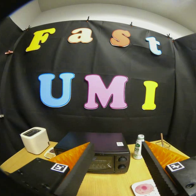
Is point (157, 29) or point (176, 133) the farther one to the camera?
point (157, 29)

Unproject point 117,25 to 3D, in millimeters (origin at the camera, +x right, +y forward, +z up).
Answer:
(163, 900, 973)

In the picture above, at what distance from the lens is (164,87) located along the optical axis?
91.9cm

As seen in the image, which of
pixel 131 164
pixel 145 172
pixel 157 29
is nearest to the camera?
pixel 145 172

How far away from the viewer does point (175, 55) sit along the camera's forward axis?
0.937 metres

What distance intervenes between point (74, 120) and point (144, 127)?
2.173 ft

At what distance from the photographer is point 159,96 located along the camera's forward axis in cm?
91.1

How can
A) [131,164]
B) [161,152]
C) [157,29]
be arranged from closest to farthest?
[161,152]
[131,164]
[157,29]

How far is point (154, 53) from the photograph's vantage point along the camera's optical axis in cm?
92.1

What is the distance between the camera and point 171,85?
929 millimetres

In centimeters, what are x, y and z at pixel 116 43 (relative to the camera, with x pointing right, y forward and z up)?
(15.6, 89.6, 63.9)

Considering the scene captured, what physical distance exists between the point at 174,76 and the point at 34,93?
1495 millimetres

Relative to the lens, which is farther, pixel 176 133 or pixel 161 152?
pixel 176 133

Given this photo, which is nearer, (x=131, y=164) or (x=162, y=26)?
(x=131, y=164)

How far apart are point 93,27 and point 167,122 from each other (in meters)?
1.481

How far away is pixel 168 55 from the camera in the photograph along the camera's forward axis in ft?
3.071

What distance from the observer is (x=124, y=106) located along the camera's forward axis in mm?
877

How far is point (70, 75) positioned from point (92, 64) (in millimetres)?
223

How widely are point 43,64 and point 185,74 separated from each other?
1481mm

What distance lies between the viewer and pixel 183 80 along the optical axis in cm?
83.0

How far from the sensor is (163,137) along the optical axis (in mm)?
920

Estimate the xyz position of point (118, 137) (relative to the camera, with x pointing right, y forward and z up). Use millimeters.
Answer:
(101, 498, -243)

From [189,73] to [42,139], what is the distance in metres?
1.529
